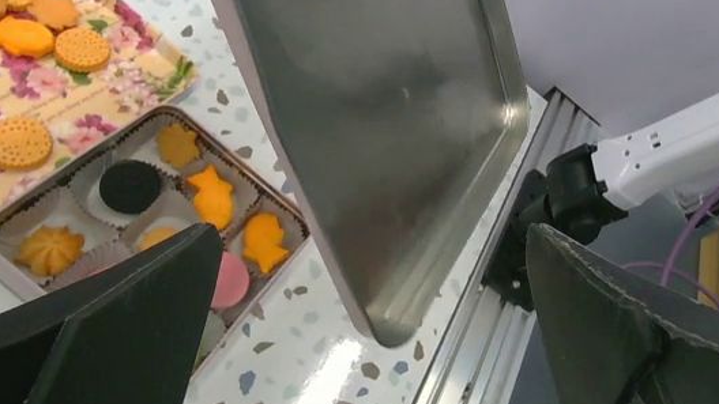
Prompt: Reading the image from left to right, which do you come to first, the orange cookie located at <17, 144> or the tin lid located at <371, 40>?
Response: The orange cookie.

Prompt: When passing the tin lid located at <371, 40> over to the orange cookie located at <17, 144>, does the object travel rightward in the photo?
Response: No.

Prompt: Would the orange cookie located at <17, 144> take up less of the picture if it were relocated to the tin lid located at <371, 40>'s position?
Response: No.

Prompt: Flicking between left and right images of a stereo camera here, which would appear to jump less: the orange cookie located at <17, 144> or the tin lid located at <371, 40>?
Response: The orange cookie.

